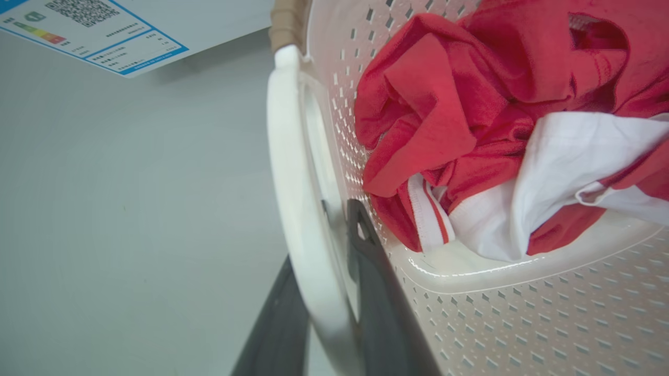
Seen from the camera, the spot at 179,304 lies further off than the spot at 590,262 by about 0.10 m.
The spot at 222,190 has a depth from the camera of 0.28 m.
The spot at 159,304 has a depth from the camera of 0.29 m.
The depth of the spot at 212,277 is 0.28 m.
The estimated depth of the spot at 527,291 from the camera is 0.19 m.
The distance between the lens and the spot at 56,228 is 0.30 m.
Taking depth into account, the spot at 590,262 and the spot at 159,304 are 0.41 m apart.
